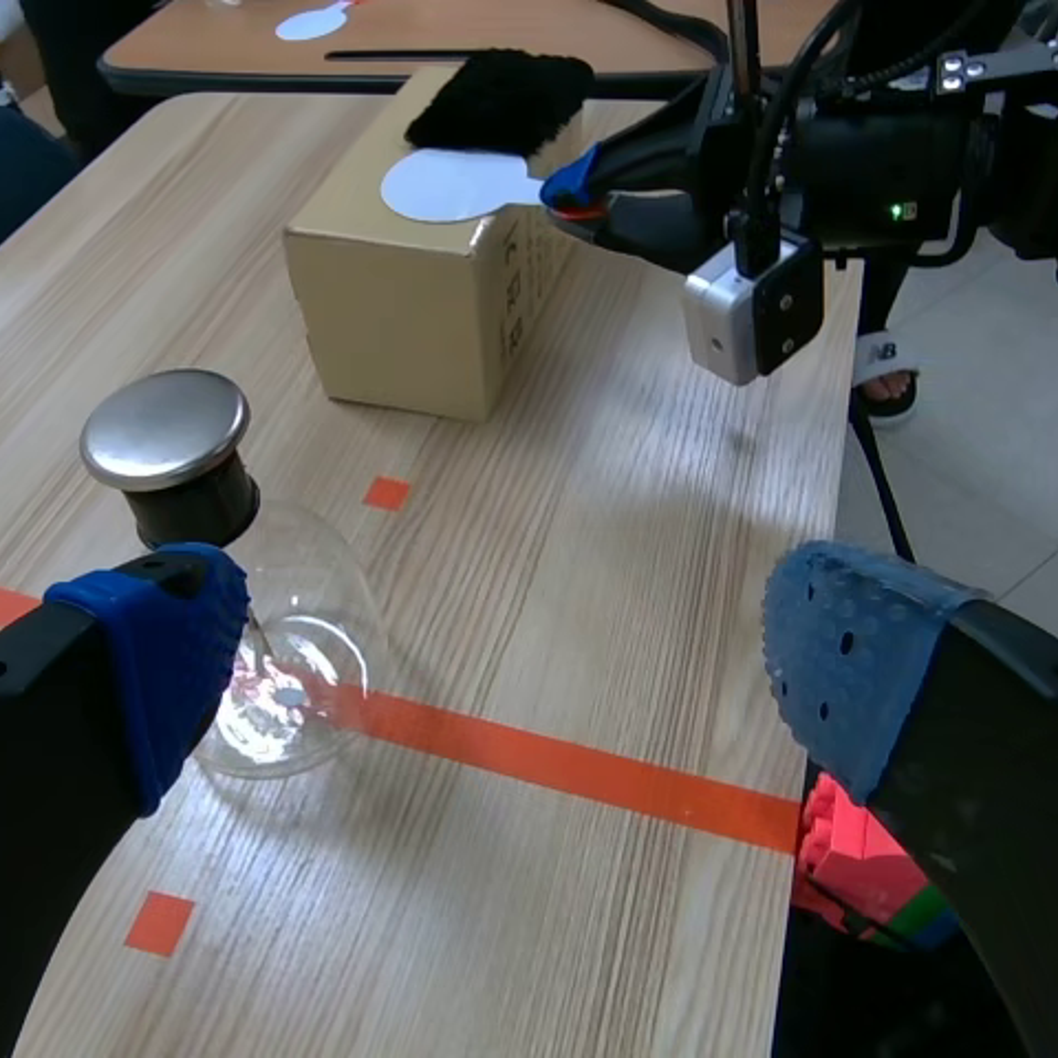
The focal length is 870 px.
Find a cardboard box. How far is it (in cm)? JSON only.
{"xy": [417, 309], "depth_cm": 40.8}
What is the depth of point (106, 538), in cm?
43.8
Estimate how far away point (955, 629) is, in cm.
8.7
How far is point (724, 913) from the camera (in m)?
0.290
